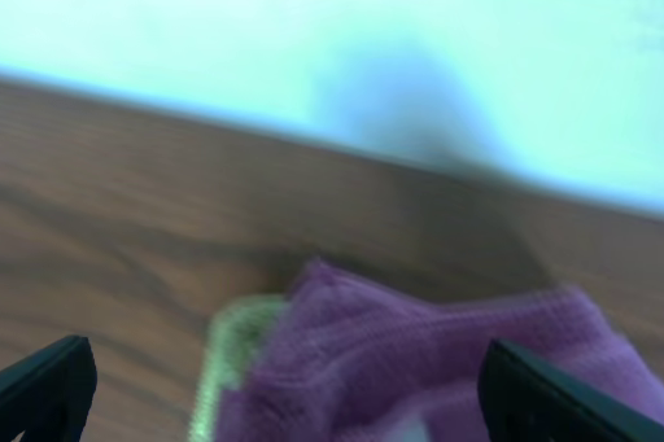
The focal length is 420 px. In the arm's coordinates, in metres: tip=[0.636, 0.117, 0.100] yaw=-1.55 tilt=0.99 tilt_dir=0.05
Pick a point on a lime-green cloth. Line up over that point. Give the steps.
Lime-green cloth: at (243, 323)
Where the gripper would land: (284, 388)
Gap right in the picture ≈ -0.019 m
Gap up in the picture ≈ 0.031 m
Picture right, in the arm's axes = (cos(yaw), sin(yaw)) = (cos(-1.55), sin(-1.55)) = (0.021, -1.000)
Picture up, in the arm's axes = (-sin(yaw), cos(yaw)) = (1.000, 0.021)
Move = gap right × picture right + gap up × picture up = -0.019 × (0.021, -1.000) + 0.031 × (1.000, 0.021) = (0.031, 0.020) m
New position = tip + move = (0.636, 0.117) + (0.031, 0.020) = (0.667, 0.137) m
Length of the move = √(0.031² + 0.020²) = 0.037 m
Lined up before moving (within 0.02 m)? 0.037 ≥ 0.02, so no
